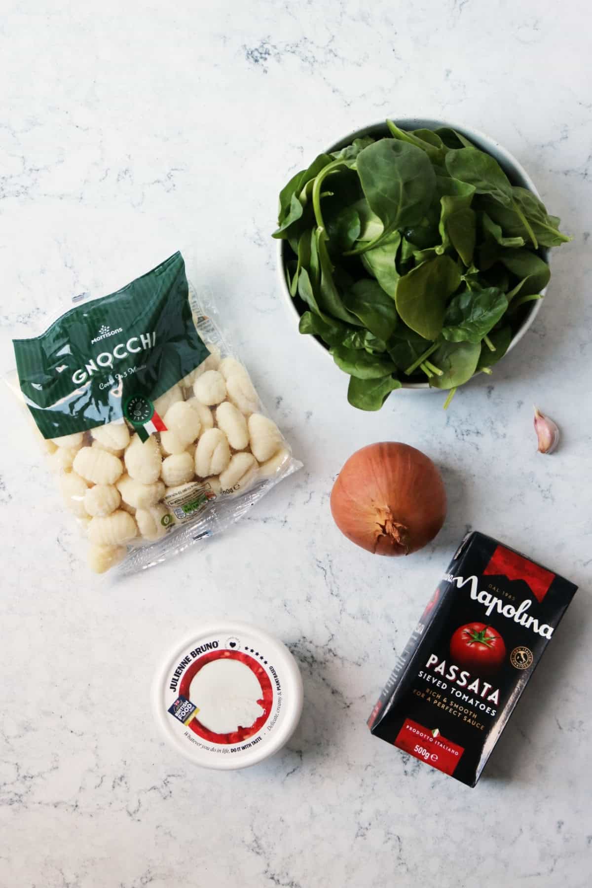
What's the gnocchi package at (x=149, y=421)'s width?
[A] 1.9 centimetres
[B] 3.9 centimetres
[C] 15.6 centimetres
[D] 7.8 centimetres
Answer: C
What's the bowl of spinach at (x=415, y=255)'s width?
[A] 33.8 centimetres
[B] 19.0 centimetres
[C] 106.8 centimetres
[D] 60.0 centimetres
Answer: B
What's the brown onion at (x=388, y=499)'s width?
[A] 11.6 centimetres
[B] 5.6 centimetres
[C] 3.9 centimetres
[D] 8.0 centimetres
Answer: D
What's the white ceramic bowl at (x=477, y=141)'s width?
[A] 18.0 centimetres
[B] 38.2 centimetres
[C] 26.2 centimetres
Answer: A
